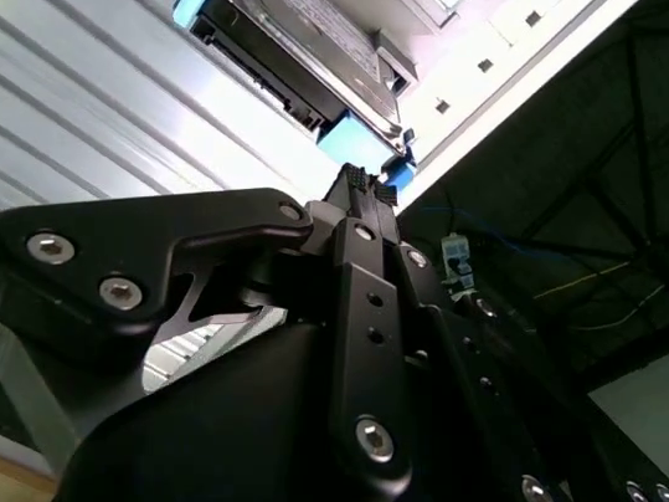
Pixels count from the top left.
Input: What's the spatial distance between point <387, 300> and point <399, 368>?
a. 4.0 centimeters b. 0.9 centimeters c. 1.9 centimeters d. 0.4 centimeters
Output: c
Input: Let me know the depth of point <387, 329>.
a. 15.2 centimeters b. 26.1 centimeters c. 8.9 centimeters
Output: c
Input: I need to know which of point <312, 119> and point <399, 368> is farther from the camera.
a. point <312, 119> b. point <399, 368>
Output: a
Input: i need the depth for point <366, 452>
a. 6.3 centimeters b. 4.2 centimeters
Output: a
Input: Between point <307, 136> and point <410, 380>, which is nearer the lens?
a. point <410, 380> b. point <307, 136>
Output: a
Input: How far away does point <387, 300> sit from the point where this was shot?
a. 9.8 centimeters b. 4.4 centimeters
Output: a
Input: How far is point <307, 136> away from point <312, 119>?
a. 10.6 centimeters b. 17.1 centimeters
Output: b
